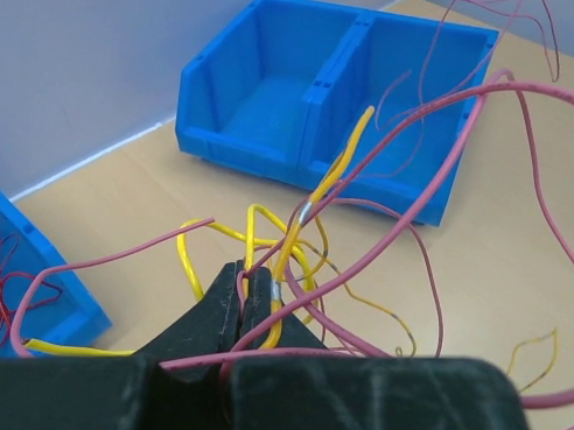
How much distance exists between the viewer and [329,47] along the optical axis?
2.035 ft

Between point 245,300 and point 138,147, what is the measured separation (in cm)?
52.2

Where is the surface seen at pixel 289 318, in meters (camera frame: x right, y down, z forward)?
(0.001, 0.022, 0.096)

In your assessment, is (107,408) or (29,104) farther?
(29,104)

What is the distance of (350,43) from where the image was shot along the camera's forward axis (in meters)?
0.527

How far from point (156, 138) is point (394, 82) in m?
0.324

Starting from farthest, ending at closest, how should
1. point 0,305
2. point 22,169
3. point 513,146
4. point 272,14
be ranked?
point 272,14 → point 513,146 → point 22,169 → point 0,305

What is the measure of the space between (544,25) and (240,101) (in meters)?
0.495

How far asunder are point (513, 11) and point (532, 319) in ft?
1.821

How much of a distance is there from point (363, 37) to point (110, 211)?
35.6 centimetres

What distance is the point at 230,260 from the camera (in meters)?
0.470

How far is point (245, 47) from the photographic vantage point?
598mm

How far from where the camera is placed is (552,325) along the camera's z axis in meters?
0.419

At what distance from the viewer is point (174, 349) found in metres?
0.079

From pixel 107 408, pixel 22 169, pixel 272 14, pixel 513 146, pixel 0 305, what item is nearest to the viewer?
pixel 107 408

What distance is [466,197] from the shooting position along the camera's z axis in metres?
0.521

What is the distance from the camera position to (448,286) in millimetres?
447

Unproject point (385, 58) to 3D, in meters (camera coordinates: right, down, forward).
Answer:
(0.127, -0.202, 0.598)

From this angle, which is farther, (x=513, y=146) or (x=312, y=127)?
(x=513, y=146)

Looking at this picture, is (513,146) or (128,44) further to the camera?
(513,146)

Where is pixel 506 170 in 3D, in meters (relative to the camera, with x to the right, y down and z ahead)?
(0.257, -0.052, 0.546)

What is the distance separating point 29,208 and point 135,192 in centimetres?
12.6

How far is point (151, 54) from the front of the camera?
55.8 centimetres
